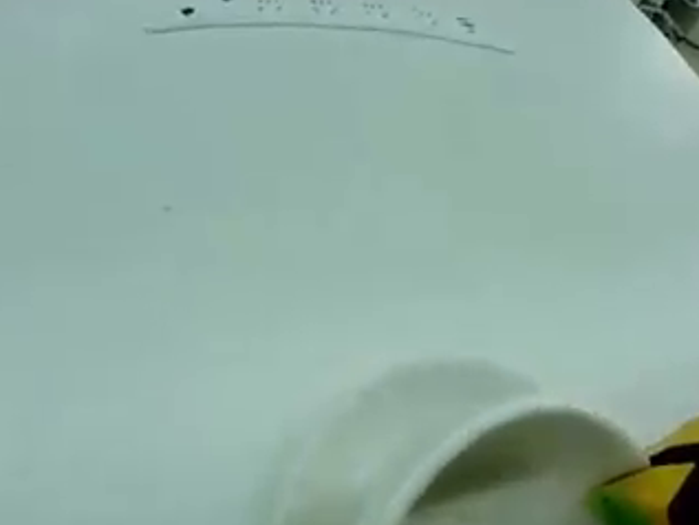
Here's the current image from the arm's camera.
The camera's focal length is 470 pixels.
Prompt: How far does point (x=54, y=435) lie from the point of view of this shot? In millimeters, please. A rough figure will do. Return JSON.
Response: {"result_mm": 153}

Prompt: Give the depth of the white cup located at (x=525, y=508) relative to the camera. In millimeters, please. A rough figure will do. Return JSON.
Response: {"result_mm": 122}

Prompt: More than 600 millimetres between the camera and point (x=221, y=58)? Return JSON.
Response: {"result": false}

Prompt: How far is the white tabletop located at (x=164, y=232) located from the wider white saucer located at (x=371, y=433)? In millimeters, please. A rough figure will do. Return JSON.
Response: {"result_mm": 132}

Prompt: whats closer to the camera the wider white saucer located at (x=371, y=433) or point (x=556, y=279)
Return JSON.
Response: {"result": "wider white saucer located at (x=371, y=433)"}

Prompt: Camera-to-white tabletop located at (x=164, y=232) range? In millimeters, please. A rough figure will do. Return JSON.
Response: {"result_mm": 209}

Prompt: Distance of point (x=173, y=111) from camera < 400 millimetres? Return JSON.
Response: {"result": true}

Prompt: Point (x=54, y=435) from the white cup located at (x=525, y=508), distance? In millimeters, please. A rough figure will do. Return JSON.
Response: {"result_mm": 181}

